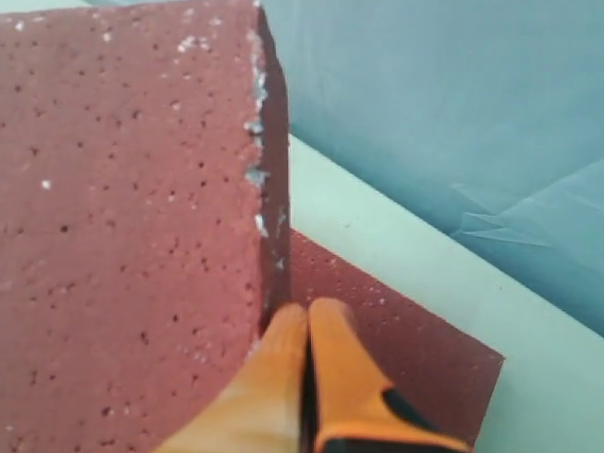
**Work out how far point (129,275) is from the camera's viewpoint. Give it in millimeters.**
about 121 mm

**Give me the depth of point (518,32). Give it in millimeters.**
about 226 mm

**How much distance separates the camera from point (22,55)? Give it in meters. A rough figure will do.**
about 0.13 m

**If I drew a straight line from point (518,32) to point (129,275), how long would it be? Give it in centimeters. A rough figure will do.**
about 20 cm

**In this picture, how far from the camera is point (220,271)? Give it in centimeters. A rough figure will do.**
about 12 cm

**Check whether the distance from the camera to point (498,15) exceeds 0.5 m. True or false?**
false

